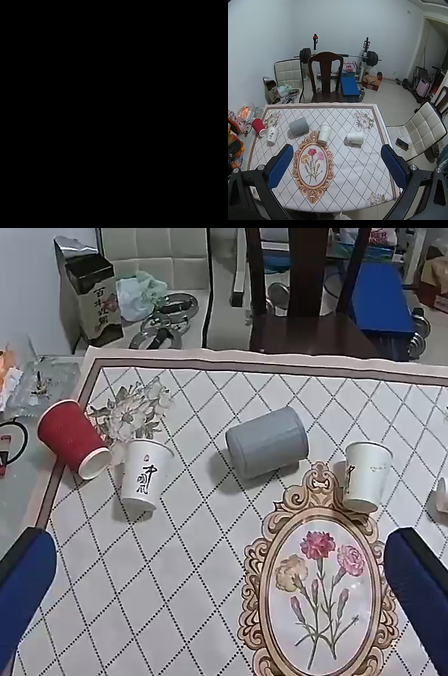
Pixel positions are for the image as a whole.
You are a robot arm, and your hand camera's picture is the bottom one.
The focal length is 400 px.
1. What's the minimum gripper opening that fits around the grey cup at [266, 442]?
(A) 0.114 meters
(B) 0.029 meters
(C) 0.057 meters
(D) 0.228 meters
A
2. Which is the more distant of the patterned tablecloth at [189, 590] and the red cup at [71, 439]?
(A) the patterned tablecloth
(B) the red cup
B
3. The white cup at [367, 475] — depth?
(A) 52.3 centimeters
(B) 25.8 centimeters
A
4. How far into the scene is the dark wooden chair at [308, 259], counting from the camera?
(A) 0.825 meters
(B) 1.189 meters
B
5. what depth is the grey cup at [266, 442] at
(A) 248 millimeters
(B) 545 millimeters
B
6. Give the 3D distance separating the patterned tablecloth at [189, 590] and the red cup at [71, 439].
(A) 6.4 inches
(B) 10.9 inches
B
